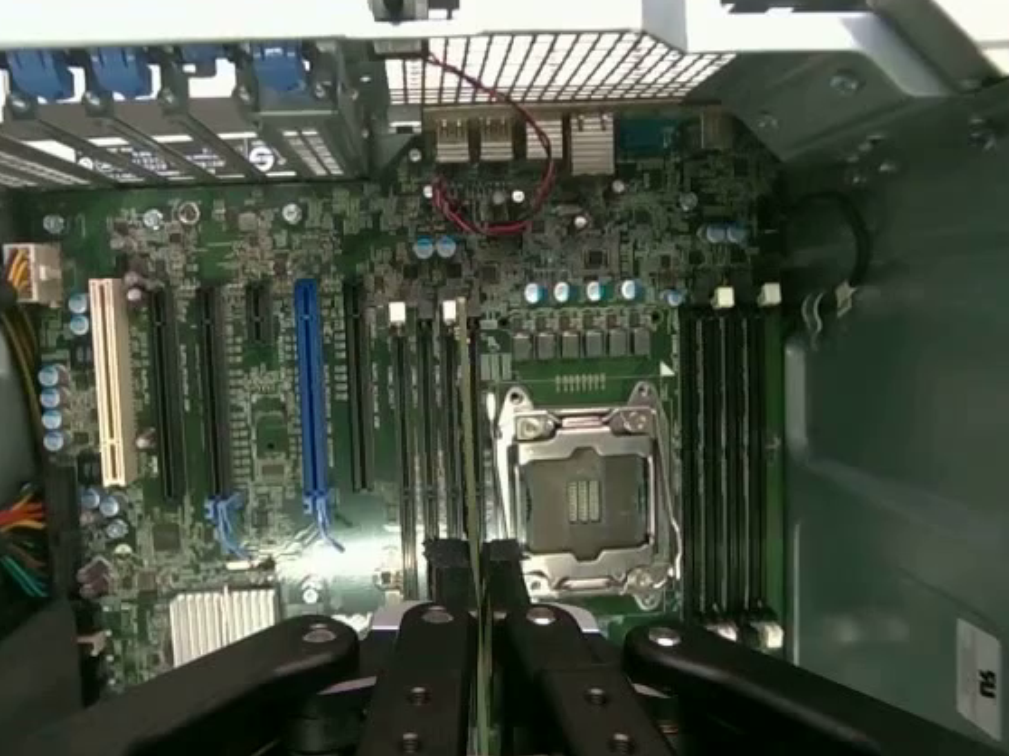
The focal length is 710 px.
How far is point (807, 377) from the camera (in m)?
0.305
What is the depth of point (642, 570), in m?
0.313
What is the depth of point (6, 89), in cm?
19.1
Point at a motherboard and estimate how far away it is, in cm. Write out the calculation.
Position in the image: (308, 380)
Edges: (47, 443), (778, 349)
Span in the image = sqrt((778 - 47)**2 + (443 - 349)**2) = 737 px
Actual span ~ 31.7 cm
Depth = focal length * actual span / span in the image = 710 * 31.7 / 737 = 30.5 cm
